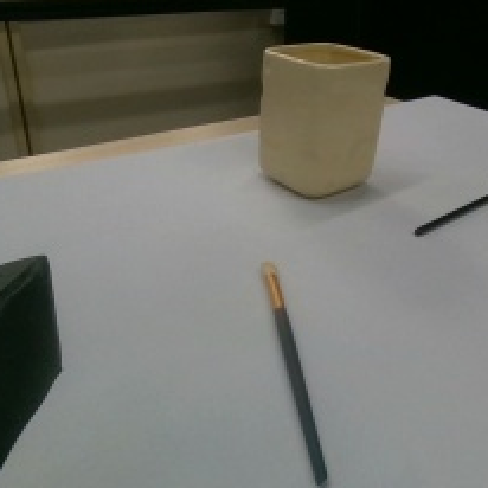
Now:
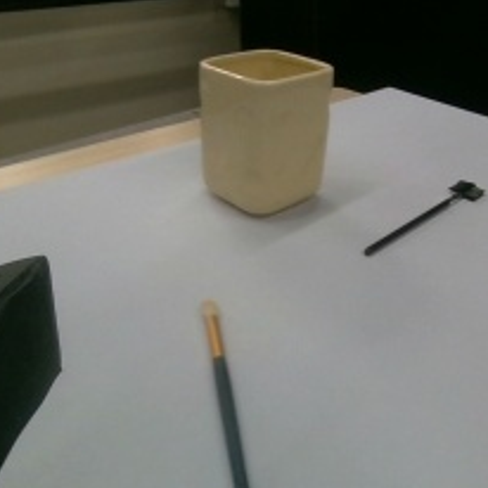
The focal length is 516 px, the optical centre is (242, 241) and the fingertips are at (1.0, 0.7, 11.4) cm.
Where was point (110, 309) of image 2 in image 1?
[171, 266]
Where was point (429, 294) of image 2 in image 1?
[479, 271]
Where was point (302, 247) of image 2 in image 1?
[354, 226]
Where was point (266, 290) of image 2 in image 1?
[321, 259]
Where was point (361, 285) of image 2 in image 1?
[412, 261]
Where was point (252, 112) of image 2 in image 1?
[312, 95]
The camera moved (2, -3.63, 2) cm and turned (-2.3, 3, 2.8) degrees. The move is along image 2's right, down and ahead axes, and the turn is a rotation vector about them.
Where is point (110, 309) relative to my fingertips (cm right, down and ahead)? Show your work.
Match in image 1: (171, 266)
Lens distortion: small
Without the rotation = (171, 266) rotated by (2.3, -3, -2.8) degrees = (144, 250)
Shift in y = 250 - 309 = -59 px
Pixels from centre = 250 - 241 = 9 px
Depth = (focal length * move down - pixels from centre * move ahead) / shift = (516 * (-3.63) - 9 * 2) / (-59) = (-1873.08 - 18) / (-59) = -1891.08 / (-59) = 32.1 cm
Right of the camera = (x - centre x) * depth / focal length = (110 - 242) * 32.1 / 516 = -8.2 cm
Down from the camera = (y - centre y) * depth / focal length = (309 - 241) * 32.1 / 516 = 4.2 cm
Offset = (right, down, depth) - fingertips = (-8.2, 4.2, 32.1) - (1.0, 0.7, 11.4) = (-9.2, 3.5, 20.7) cm
If I closed now, would that point be between the fingertips? no
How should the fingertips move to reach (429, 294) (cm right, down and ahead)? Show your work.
Match in image 1: (479, 271)
Lens distortion: small
Without the rotation = (479, 271) rotated by (2.3, -3, -2.8) degrees = (447, 239)
Shift in y = 239 - 294 = -55 px
Pixels from centre = 239 - 241 = -2 px
Depth = (focal length * move down - pixels from centre * move ahead) / shift = (516 * (-3.63) - (-2) * 2) / (-55) = (-1873.08 - (-4)) / (-55) = -1869.08 / (-55) = 34.0 cm
Right of the camera = (x - centre x) * depth / focal length = (429 - 242) * 34.0 / 516 = 12.3 cm
Down from the camera = (y - centre y) * depth / focal length = (294 - 241) * 34.0 / 516 = 3.5 cm
Offset = (right, down, depth) - fingertips = (12.3, 3.5, 34.0) - (1.0, 0.7, 11.4) = (11.3, 2.8, 22.6) cm
If I closed now, would that point be between the fingertips? no
